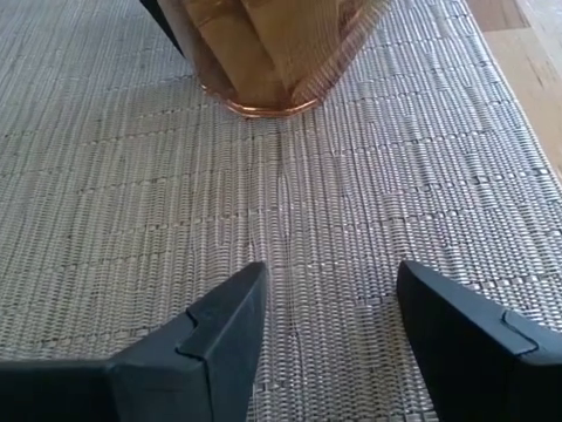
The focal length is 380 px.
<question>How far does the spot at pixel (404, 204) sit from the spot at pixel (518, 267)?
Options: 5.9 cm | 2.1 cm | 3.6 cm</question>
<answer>3.6 cm</answer>
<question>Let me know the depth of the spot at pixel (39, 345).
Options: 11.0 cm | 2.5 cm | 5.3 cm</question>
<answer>11.0 cm</answer>
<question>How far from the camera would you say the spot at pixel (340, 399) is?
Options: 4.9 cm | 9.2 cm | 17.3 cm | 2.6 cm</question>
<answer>9.2 cm</answer>
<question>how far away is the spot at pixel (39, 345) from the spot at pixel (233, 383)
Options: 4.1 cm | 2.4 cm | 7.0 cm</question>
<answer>7.0 cm</answer>
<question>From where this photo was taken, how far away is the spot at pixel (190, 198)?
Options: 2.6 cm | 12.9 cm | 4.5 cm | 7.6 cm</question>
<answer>12.9 cm</answer>
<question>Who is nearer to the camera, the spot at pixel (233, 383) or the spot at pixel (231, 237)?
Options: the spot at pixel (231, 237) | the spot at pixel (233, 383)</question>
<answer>the spot at pixel (233, 383)</answer>
